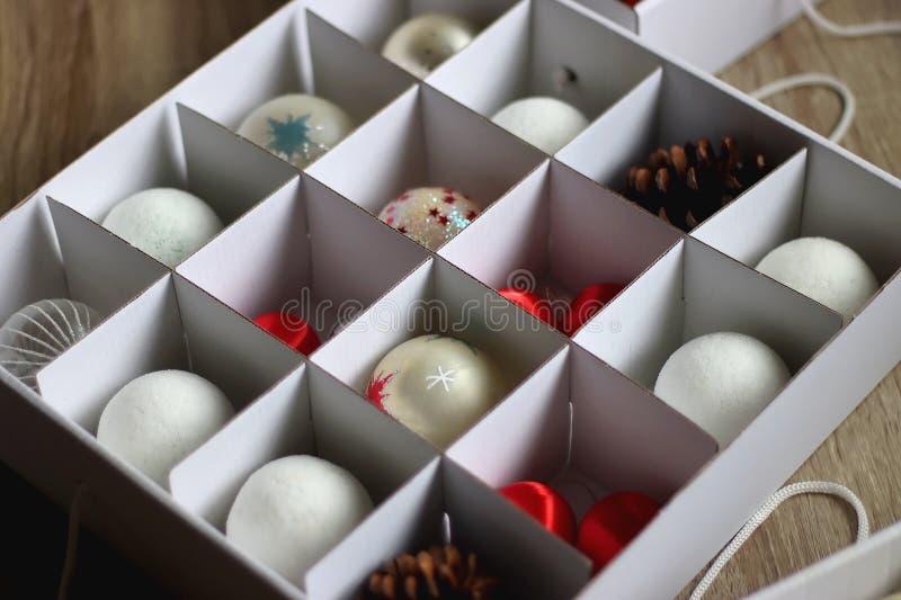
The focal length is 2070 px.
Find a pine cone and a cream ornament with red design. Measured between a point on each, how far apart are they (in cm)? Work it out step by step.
Pine cone: at (692, 180), depth: about 100.1 cm
Cream ornament with red design: at (436, 386), depth: about 92.5 cm
Difference in the image plane: about 15.6 cm
Depth difference = 100.1 - 92.5 = 7.6 cm
Distance = sqrt(difference in the image plane^2 + depth difference^2) = sqrt(15.6^2 + 7.6^2) = 17.4 cm
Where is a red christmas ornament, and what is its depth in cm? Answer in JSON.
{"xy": [614, 526], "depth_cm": 90.0}
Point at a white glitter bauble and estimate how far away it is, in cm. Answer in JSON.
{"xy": [296, 512], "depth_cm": 87.9}
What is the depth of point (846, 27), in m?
1.152
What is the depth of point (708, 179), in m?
1.004
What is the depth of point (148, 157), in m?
1.048
